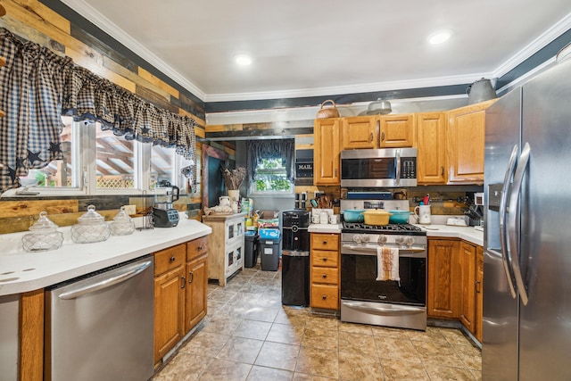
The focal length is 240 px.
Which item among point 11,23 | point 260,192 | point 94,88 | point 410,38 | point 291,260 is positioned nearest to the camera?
point 11,23

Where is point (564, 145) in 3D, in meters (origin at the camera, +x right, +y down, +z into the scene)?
(1.00, -0.16, 0.86)

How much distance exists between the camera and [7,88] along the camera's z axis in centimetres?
130

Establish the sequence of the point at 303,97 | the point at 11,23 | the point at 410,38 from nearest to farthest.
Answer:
the point at 11,23 < the point at 410,38 < the point at 303,97

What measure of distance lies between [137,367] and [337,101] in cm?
331

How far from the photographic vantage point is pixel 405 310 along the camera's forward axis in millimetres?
2318

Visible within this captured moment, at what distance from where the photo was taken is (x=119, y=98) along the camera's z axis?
1.98 m

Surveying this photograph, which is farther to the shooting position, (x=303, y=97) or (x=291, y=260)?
(x=303, y=97)

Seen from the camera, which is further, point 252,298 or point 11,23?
point 252,298

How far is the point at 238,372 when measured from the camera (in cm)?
173

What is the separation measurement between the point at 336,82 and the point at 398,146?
1129mm

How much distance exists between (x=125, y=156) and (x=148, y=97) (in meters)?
0.65

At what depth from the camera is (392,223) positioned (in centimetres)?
279

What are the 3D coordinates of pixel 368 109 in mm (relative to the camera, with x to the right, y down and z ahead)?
(1034, -1017, 2998)

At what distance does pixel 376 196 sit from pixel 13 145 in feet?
10.3

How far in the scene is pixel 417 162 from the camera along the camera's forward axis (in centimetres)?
275

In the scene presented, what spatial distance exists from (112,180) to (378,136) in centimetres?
280

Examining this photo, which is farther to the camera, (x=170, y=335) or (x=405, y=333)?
(x=405, y=333)

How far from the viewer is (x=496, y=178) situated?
1.24m

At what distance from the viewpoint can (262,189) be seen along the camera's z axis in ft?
16.1

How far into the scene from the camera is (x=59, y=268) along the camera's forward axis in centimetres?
109

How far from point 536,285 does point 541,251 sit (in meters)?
0.14

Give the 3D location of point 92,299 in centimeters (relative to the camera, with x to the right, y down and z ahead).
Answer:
(-97, 55, 120)
